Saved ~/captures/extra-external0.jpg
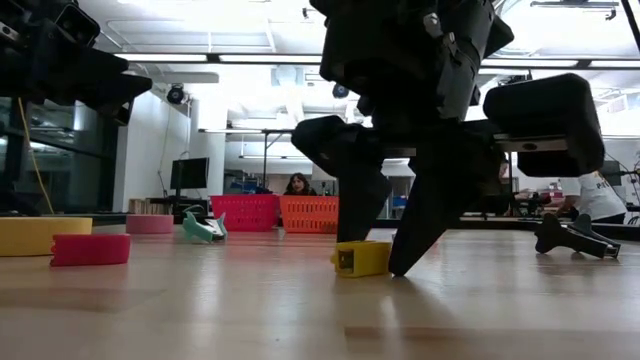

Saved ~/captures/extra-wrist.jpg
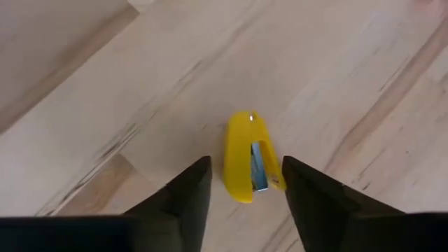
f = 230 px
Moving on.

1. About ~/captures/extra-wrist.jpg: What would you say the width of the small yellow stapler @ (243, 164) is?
Close to 2.4 centimeters.
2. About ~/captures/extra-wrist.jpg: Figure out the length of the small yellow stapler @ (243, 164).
That's around 3.5 centimeters.
